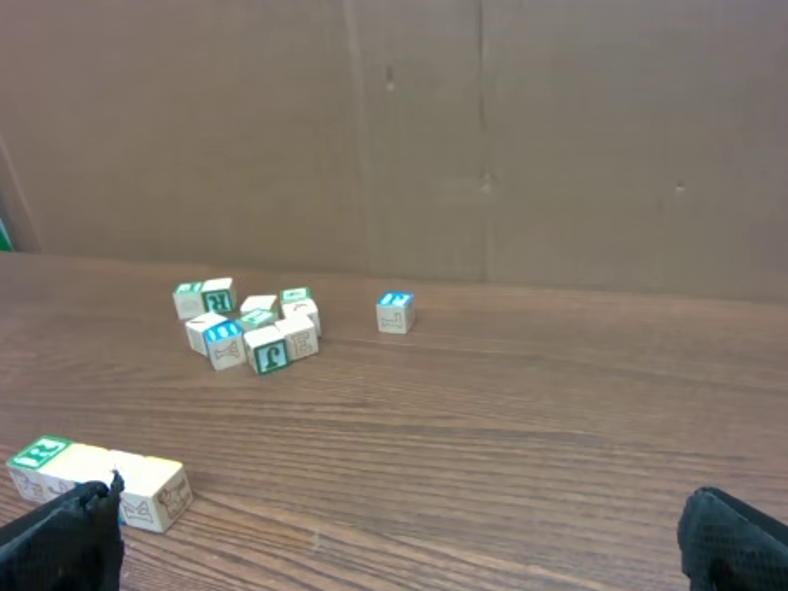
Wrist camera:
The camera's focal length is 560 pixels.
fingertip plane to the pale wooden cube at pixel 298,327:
38.7 cm.
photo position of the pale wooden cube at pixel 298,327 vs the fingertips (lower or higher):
Higher.
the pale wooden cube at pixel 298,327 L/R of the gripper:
Left.
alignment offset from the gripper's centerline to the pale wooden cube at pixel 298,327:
Left: 10.8 cm, down: 15.7 cm.
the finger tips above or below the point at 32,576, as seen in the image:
Above.
